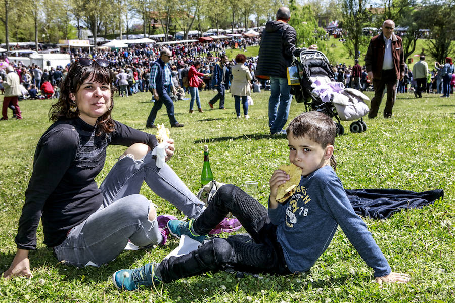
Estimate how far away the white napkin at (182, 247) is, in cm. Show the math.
Endpoints: (184, 235), (165, 258)
Real span ≈ 27.5 cm
Span in pixels = sqrt((184 - 165)^2 + (258 - 235)^2) = 30 px
Focal length ≈ 390 px
Distance = focal length * real span / span in pixels = 390 * 27.5 / 30 = 357.5 cm
